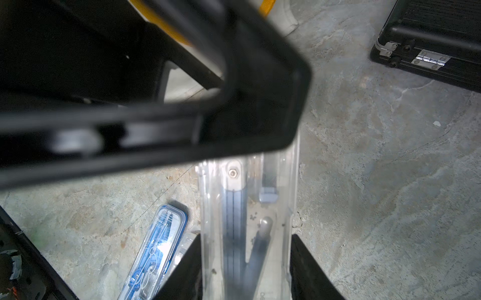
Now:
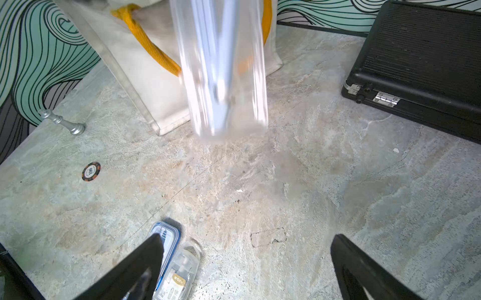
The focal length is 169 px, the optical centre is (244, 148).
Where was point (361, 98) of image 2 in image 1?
[396, 60]
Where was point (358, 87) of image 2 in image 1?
[393, 46]
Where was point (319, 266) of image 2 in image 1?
[339, 254]
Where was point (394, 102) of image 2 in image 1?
[441, 63]
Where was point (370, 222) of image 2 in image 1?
[401, 207]
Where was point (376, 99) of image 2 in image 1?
[416, 60]
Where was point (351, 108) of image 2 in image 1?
[381, 74]
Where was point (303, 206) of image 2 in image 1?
[321, 189]
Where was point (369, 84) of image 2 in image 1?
[411, 41]
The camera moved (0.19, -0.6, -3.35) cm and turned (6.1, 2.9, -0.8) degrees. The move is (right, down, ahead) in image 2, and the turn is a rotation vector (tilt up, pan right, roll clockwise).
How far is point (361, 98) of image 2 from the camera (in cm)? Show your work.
Match in image 1: (396, 60)
Lens distortion: small, but non-square pixels can throw off triangulation
Depth by eye ~ 30.6 cm
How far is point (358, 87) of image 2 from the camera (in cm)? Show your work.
Match in image 1: (393, 46)
Lens distortion: small, but non-square pixels can throw off triangulation
Depth by eye ~ 29.7 cm
